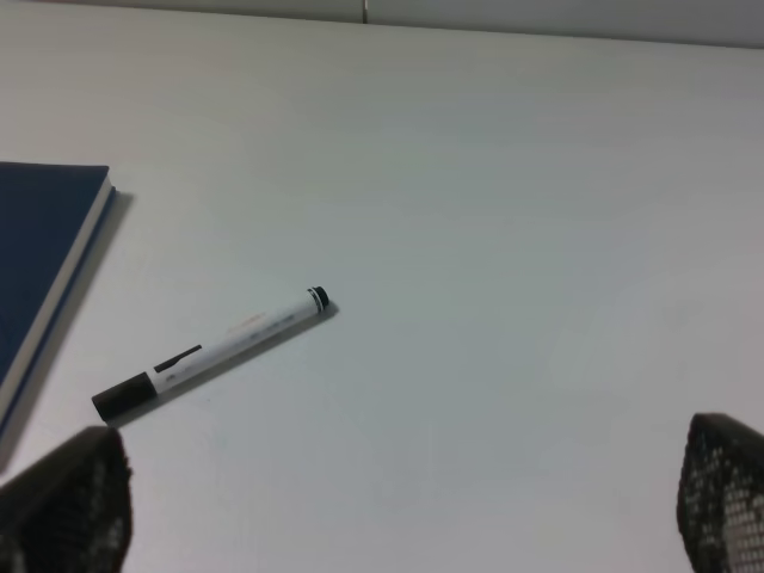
**Does the end effector need a leftward or rightward shift to align with the white pen located at 216,351? Tell me briefly.**
Left, no doubt.

**How far must the end effector move forward until its tips are level with the white pen located at 216,351, in m? Tell me briefly.**
Roughly 0.269m ahead of the tips.

